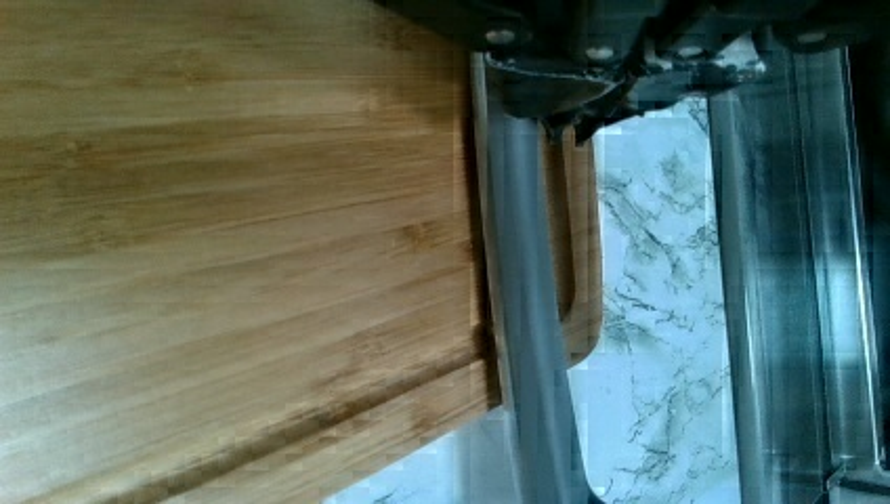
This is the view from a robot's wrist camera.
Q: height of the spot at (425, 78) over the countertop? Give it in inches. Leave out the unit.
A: 0.8
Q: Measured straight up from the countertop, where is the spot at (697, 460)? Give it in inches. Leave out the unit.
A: 0.0
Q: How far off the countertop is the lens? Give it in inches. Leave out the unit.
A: 5.9
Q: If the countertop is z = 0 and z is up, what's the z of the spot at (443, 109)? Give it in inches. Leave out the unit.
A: 0.8
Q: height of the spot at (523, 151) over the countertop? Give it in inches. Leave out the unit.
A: 1.3
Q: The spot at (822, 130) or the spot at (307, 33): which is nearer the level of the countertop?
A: spot at (307, 33)
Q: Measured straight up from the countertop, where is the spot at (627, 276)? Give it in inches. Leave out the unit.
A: 0.0
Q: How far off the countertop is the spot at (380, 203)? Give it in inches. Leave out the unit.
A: 0.8
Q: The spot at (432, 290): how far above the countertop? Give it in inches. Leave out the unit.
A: 0.8
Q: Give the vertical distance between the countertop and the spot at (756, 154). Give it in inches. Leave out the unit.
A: 0.6
